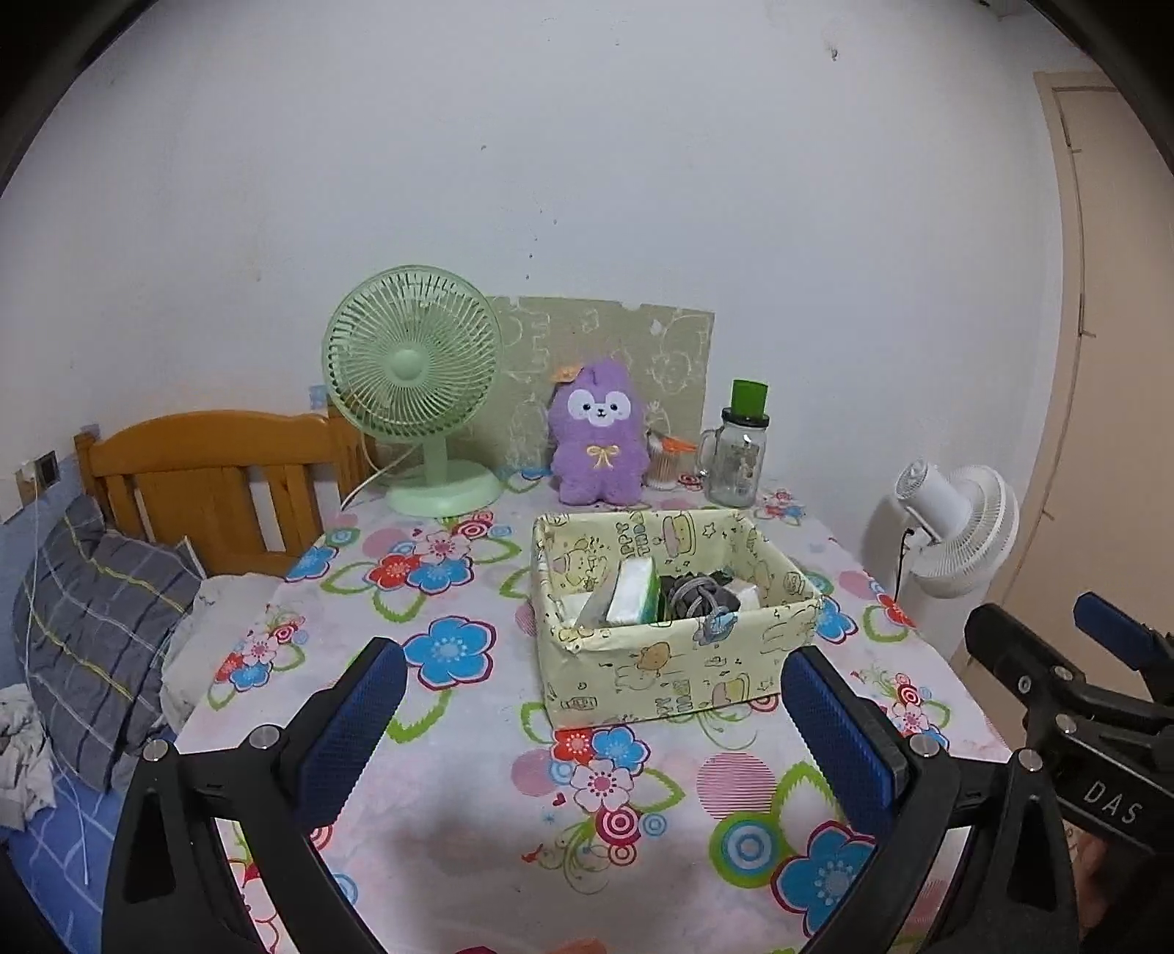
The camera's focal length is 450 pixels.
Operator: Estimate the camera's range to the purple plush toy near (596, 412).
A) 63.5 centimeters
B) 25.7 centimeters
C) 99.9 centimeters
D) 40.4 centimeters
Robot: A) 63.5 centimeters
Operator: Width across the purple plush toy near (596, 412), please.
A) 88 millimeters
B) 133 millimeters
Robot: B) 133 millimeters
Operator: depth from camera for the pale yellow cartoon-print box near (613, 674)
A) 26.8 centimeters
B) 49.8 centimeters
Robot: A) 26.8 centimeters
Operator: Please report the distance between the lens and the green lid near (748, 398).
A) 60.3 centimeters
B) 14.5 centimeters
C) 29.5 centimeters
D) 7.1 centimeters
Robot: A) 60.3 centimeters
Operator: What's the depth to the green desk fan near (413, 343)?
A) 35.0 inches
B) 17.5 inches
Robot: B) 17.5 inches
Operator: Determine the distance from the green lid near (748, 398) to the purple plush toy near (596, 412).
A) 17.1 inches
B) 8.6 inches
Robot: B) 8.6 inches
